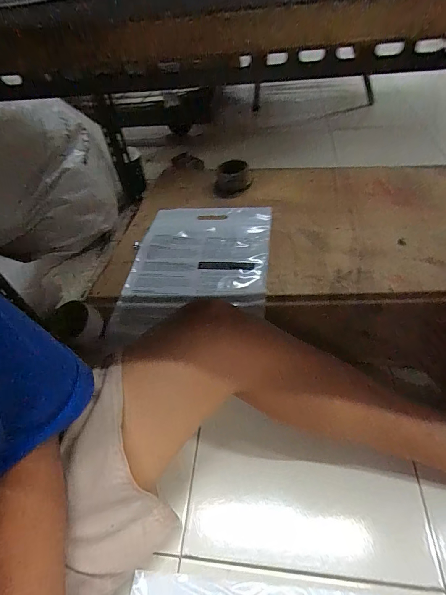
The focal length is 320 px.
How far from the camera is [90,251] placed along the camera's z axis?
2.597ft

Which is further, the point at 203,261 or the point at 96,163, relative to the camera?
the point at 96,163

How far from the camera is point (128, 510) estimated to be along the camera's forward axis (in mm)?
336

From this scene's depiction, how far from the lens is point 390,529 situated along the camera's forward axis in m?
0.397

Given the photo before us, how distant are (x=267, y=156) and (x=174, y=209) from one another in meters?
0.678

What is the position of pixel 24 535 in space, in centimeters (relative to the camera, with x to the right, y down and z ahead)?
(-16.3, 19.5, 26.5)

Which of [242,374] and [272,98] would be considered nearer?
[242,374]

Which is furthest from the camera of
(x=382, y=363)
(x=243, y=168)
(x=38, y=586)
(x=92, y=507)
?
(x=243, y=168)

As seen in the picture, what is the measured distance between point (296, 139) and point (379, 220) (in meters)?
0.744

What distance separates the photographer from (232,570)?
0.384 metres

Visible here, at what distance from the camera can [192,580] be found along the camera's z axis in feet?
1.250

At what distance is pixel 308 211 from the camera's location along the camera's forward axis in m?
0.788

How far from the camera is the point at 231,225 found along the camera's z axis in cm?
79.1

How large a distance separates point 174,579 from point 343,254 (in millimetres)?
597

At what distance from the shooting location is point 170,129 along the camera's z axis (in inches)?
44.49

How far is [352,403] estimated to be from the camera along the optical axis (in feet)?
1.215

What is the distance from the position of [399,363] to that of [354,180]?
58.3 cm

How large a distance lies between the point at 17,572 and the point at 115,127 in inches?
45.71

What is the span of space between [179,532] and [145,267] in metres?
0.484

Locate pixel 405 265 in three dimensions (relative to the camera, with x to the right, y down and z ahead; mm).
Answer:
(358, -63, 636)

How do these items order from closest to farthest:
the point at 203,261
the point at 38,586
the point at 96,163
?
the point at 38,586 < the point at 203,261 < the point at 96,163

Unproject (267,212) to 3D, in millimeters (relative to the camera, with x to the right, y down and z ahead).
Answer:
(111, -211, 805)

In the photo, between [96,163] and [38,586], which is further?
[96,163]
